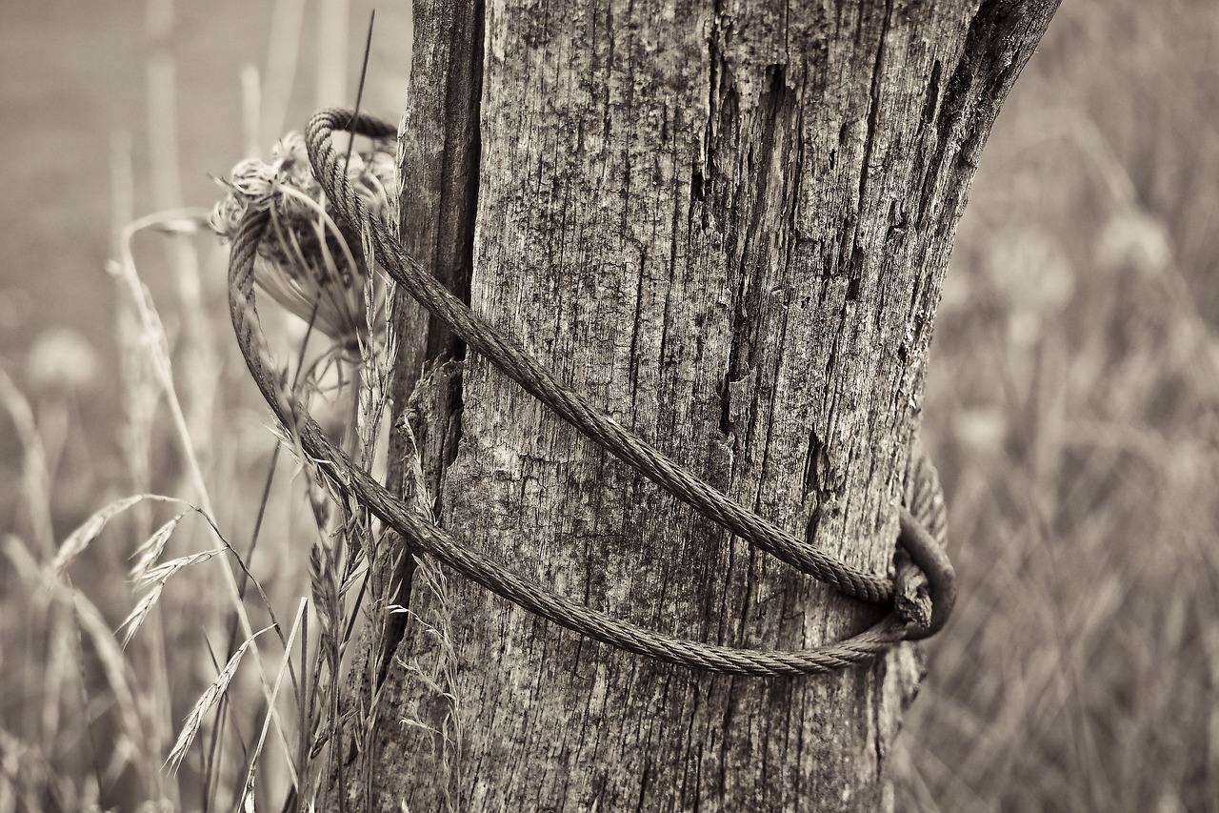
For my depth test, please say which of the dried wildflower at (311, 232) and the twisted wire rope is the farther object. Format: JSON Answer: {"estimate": "dried wildflower"}
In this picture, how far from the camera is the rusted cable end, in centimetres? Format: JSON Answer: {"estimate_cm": 42}
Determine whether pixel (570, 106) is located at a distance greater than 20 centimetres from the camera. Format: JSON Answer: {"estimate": true}
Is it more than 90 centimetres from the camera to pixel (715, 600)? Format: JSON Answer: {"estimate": false}
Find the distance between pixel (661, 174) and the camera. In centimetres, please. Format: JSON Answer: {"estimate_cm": 35}
